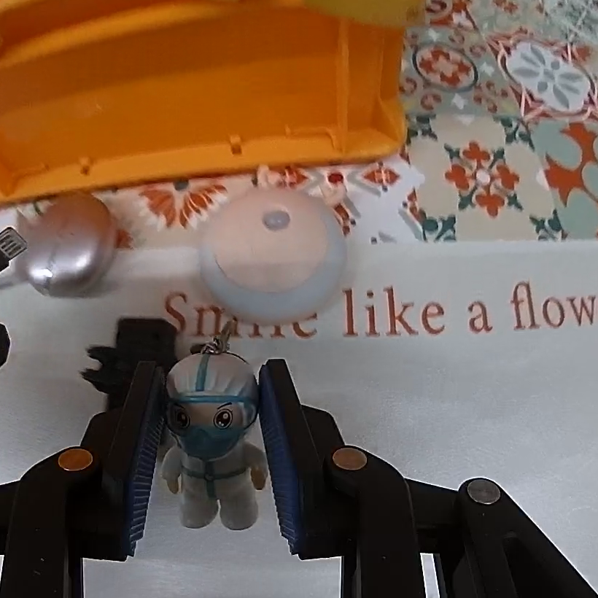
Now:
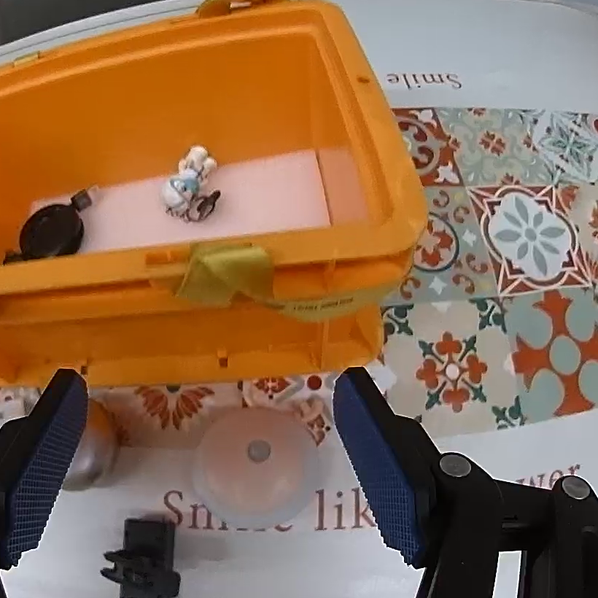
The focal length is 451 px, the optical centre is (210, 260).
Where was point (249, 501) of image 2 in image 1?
[266, 277]
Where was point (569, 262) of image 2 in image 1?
[590, 102]
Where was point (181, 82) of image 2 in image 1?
out of view
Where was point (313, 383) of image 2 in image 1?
[334, 179]
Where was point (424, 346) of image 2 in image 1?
[451, 151]
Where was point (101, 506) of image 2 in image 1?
[91, 313]
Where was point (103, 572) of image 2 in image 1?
[86, 374]
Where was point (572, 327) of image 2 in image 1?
out of view
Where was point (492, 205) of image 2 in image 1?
[508, 47]
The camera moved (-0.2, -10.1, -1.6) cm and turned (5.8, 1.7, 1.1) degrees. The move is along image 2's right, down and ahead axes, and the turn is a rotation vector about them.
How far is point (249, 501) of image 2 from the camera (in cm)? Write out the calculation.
Match in image 1: (266, 277)
Lens distortion: too large to triangulate
Estimated depth ≈ 21.6 cm
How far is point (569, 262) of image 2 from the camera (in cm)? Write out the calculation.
Match in image 1: (590, 102)
Lens distortion: too large to triangulate
Estimated depth ≈ 26.9 cm
